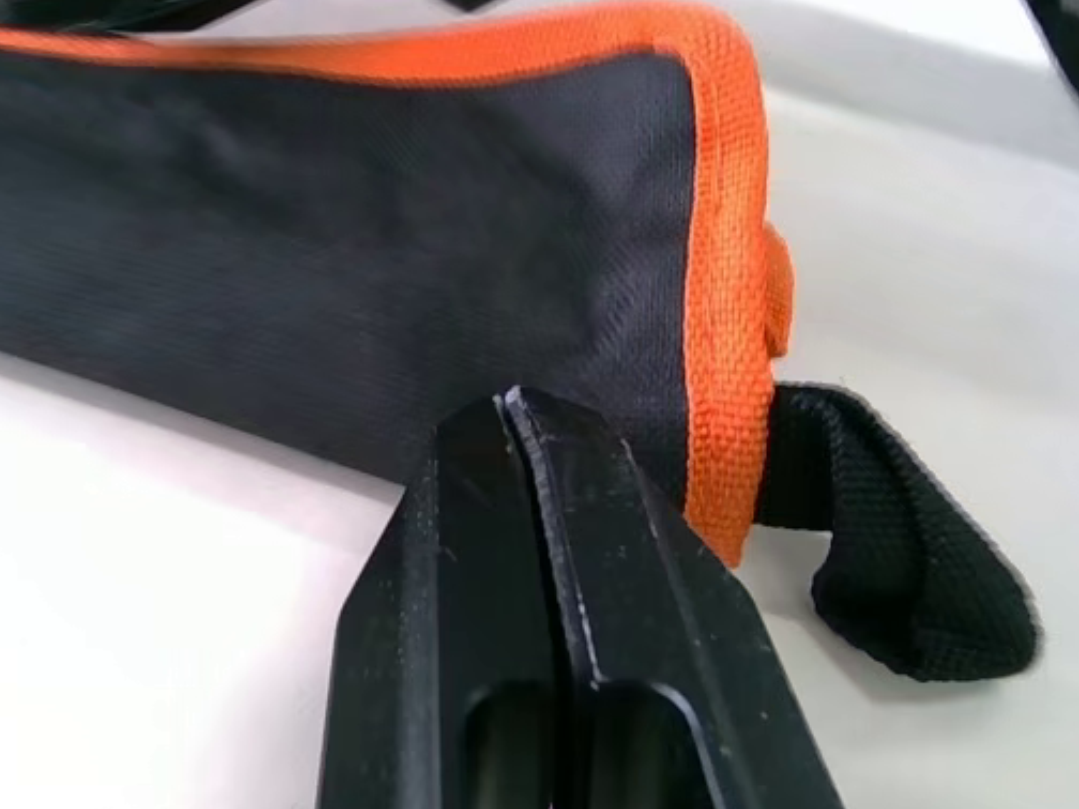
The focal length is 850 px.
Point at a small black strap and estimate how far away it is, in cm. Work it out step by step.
Position in the image: (915, 587)
Edge pixels: (769, 422), (991, 677)
Apparent span = sqrt((991 - 769)^2 + (677 - 422)^2) = 338 px
True span ≈ 3.8 cm
Depth = focal length * true span / apparent span = 850 * 3.8 / 338 = 9.6 cm
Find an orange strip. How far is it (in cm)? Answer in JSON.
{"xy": [482, 52], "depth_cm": 13.4}
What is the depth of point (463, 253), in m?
0.12
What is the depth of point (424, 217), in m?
0.12
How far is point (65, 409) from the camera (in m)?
0.11
